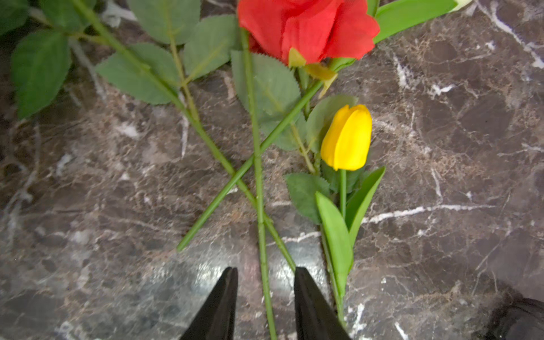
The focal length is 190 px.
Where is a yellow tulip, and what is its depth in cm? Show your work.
Position in the image: (346, 142)
Edges: (326, 133), (370, 141)
Apparent size = sqrt((370 - 326)^2 + (141 - 133)^2) = 45 px
Real size: about 3.2 cm
Depth = focal length * real size / apparent size = 190 * 3.2 / 45 = 13.5 cm
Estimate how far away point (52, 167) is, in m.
0.128
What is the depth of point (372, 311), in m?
0.208
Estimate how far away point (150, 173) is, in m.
0.142
